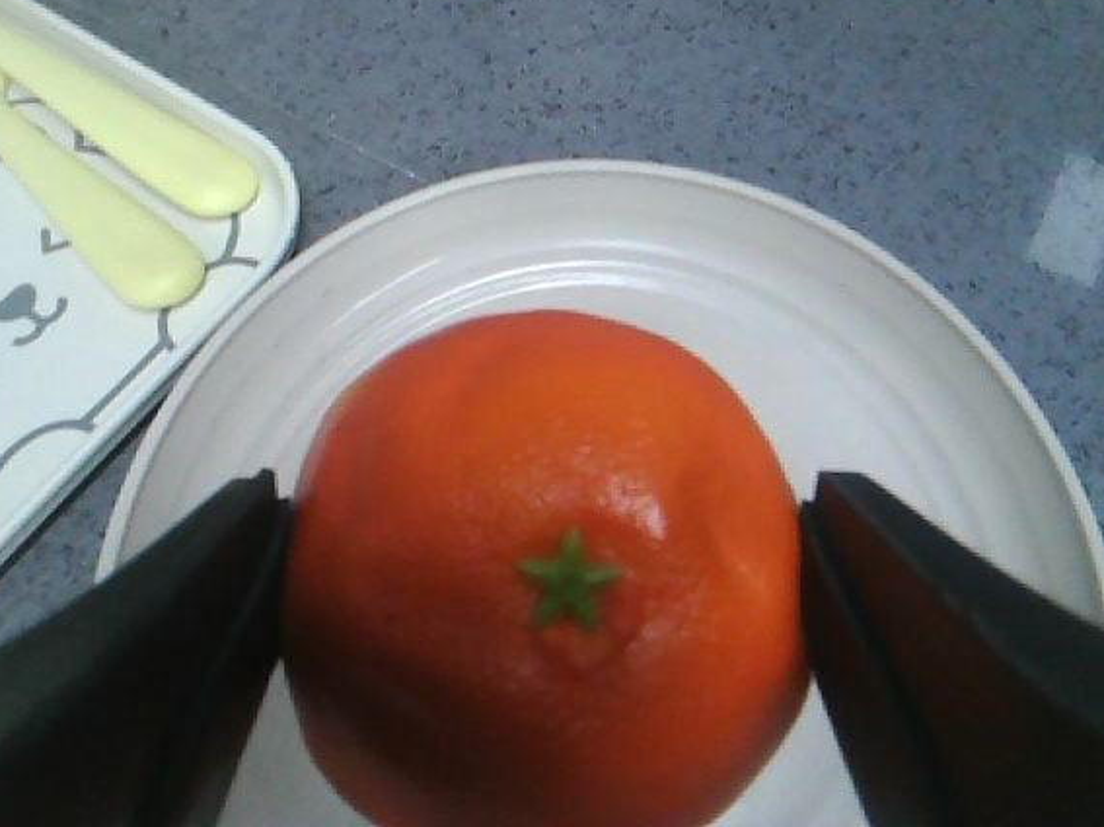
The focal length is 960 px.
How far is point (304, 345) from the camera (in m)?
0.221
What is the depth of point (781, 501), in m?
0.112
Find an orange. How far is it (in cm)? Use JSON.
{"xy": [540, 604], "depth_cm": 9.3}
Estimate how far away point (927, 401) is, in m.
0.224
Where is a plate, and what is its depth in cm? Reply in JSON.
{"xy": [857, 364], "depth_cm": 22.9}
